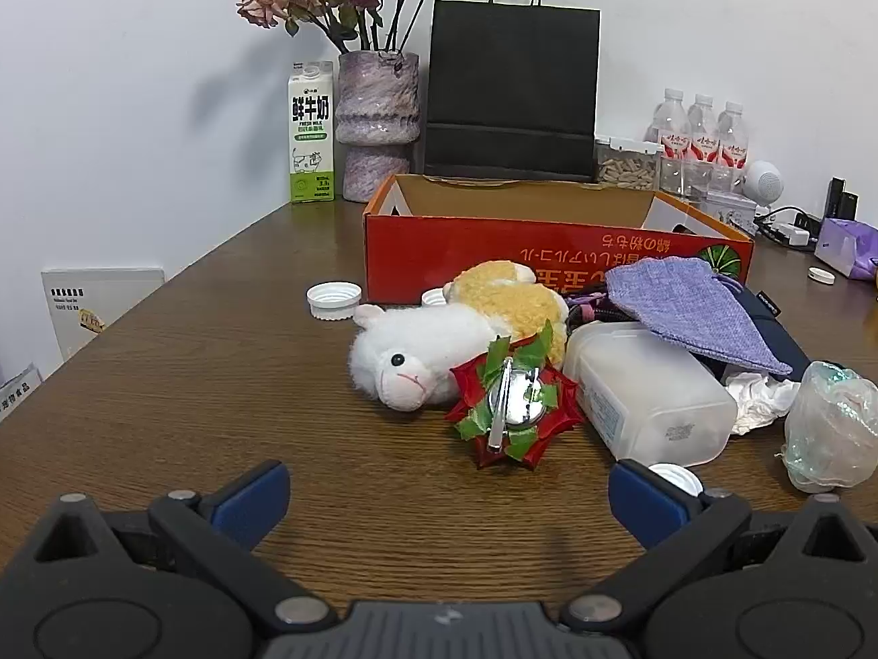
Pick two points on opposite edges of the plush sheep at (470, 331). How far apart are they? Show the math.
Physical size ≈ 12.2 cm
Edges: (350, 372), (563, 301)
Size in the image = sqrt((563 - 350)^2 + (372 - 301)^2) = 225 px
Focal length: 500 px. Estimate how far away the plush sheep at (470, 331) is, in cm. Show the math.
Distance from the camera = focal length * physical size / size in the image = 500 * 12.2 / 225 = 27.1 cm
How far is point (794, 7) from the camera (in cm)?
63.6
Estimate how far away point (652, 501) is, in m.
0.112
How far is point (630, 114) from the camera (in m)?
0.783
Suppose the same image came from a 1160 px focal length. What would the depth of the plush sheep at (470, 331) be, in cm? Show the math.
Distance from the camera = focal length * physical size / size in the image = 1160 * 12.2 / 225 = 62.9 cm
